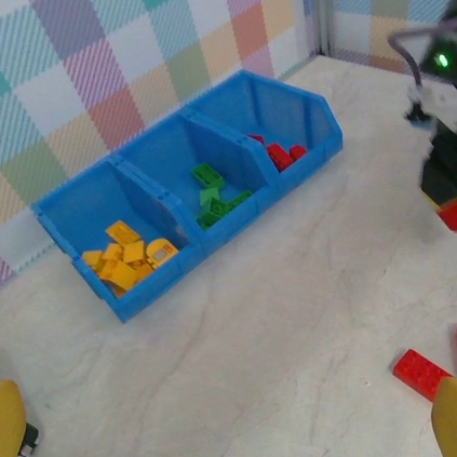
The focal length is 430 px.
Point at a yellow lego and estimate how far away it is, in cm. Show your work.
Location: (160, 250)
Endpoints: (148, 260), (169, 242)
Apparent span = √((169 - 148)² + (260 - 242)²) = 28 px
Physical span ≈ 4.2 cm
Distance = focal length · physical span / apparent span = 430 · 4.2 / 28 = 64.5 cm
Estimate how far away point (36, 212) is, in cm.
65.6
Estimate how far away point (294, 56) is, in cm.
101.1
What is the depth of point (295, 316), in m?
0.558
